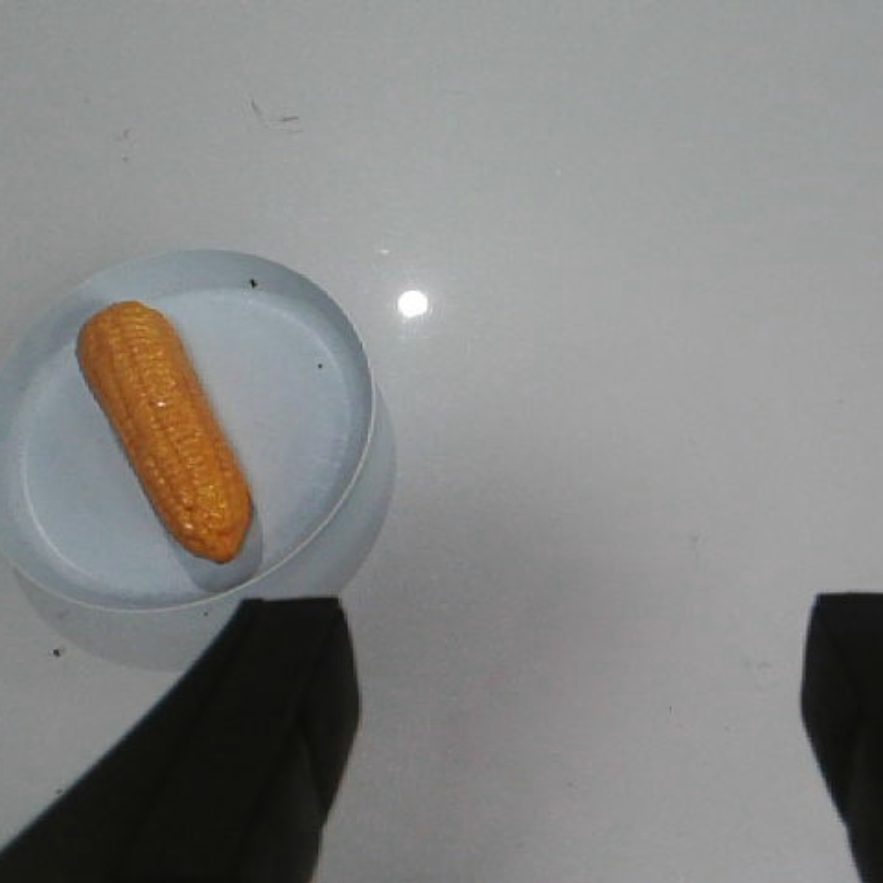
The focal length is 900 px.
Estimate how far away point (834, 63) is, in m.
0.531
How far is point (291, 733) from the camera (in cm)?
8.7
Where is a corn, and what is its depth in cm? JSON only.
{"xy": [135, 363], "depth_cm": 40.7}
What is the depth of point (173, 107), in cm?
52.1
